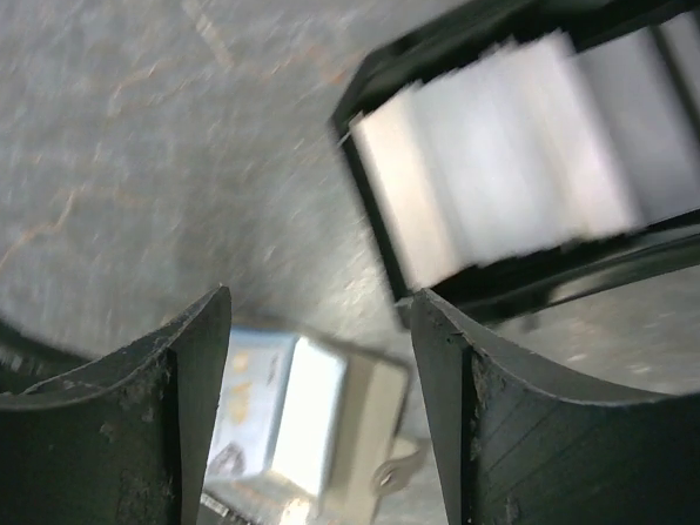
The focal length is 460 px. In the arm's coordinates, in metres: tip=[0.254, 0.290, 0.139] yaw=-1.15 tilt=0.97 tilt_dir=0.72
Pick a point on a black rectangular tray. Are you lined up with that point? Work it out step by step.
Black rectangular tray: pixel (598, 1)
Where the gripper would land, going straight down: (391, 282)
Offset right in the picture ≈ 0.093 m
Offset up in the picture ≈ 0.118 m
Picture right, in the arm's axes = (cos(yaw), sin(yaw)) = (cos(-1.15), sin(-1.15)) = (0.408, -0.913)
Picture up, in the arm's axes = (-sin(yaw), cos(yaw)) = (0.913, 0.408)
Move = offset right · picture right + offset up · picture up = 0.093 · (0.408, -0.913) + 0.118 · (0.913, 0.408) = (0.146, -0.037) m
New position = tip + move = (0.254, 0.290) + (0.146, -0.037) = (0.400, 0.253) m
Length of the move = √(0.146² + (-0.037)²) = 0.151 m
Lined up (within 0.02 m)? 0.151 ≥ 0.02, so no
